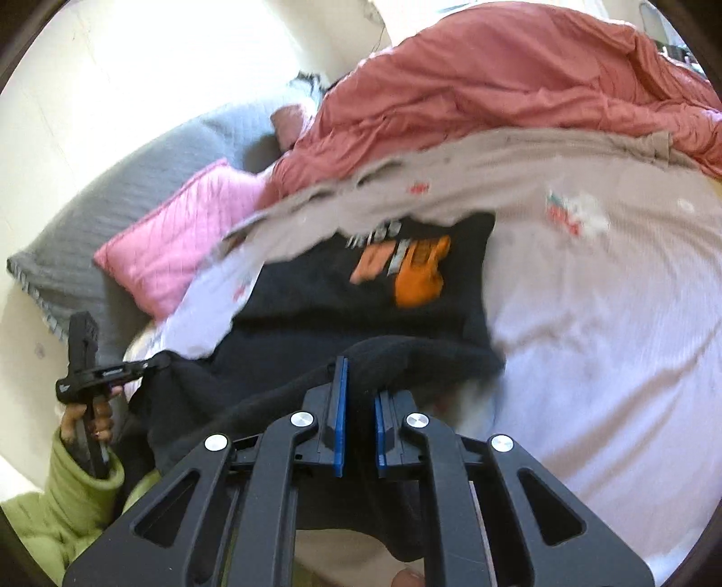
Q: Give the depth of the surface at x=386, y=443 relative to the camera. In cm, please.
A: Approximately 7.0cm
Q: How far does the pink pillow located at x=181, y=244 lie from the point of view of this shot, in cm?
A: Approximately 78.0cm
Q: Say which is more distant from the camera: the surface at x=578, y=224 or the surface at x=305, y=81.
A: The surface at x=305, y=81
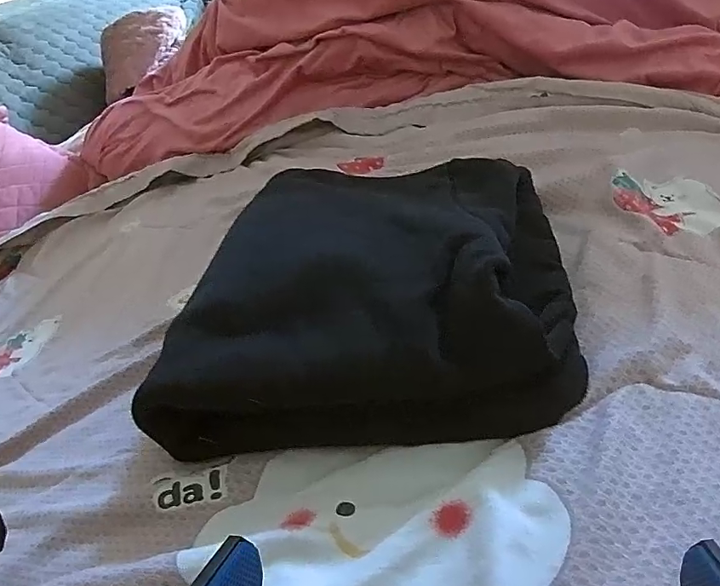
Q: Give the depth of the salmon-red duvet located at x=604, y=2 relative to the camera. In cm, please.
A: Approximately 58.0cm
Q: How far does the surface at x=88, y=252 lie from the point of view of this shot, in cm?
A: Approximately 59.4cm
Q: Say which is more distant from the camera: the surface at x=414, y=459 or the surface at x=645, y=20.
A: The surface at x=645, y=20
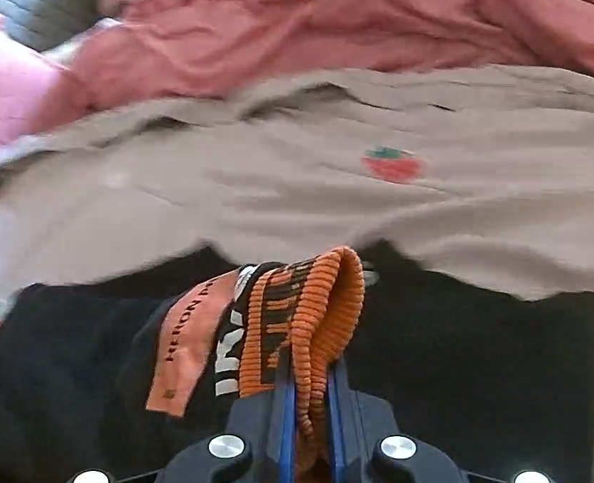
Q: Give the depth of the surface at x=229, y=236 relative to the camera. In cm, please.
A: Approximately 35.0cm
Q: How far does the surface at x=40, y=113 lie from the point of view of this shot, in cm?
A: Approximately 67.7cm
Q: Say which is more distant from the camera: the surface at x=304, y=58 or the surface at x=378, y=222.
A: The surface at x=304, y=58
